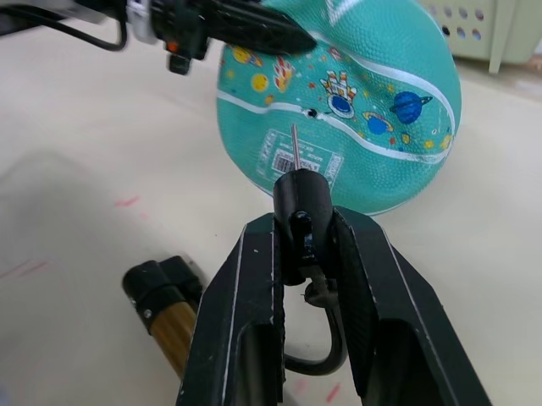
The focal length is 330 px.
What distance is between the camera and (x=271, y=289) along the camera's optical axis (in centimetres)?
6.4

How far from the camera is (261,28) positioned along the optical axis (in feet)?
0.676

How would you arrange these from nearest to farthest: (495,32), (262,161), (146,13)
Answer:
1. (146,13)
2. (262,161)
3. (495,32)

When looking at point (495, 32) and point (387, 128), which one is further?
point (495, 32)

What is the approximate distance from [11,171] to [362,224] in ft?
1.238

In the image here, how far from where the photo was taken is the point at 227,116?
242 mm

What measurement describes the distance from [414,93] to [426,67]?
0.017 metres

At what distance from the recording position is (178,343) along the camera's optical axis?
0.186m

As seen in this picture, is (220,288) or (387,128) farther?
(387,128)

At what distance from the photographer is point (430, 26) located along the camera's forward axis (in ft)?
0.634

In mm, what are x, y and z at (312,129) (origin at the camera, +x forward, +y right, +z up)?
(217, 27, 47)

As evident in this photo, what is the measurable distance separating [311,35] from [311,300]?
0.183m

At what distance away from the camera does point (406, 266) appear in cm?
6.7

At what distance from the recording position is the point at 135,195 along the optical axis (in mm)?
303

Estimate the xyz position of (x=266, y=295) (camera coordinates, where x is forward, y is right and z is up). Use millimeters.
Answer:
(63, -1, -18)

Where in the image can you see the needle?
(295, 148)

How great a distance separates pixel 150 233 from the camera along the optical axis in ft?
0.897
